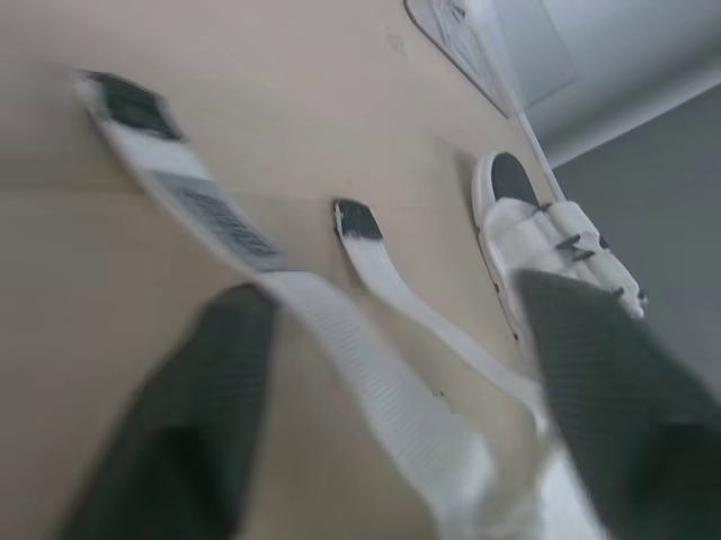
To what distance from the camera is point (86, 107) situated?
10.1 centimetres

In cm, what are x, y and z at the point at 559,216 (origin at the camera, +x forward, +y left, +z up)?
(27.5, -12.0, 3.0)

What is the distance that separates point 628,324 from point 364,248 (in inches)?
4.03

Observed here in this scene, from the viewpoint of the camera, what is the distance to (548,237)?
0.894ft

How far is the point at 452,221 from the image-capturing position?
0.290m

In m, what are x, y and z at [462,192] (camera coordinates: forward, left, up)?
(0.321, -0.070, 0.052)

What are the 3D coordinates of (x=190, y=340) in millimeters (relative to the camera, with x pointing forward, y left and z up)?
(76, 30, -13)

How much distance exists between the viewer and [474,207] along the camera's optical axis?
28.7cm

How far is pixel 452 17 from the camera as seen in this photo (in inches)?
20.61

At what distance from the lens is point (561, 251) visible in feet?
0.881

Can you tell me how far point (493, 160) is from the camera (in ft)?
0.995

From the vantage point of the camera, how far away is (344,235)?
6.36 inches

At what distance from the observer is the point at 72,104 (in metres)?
0.098
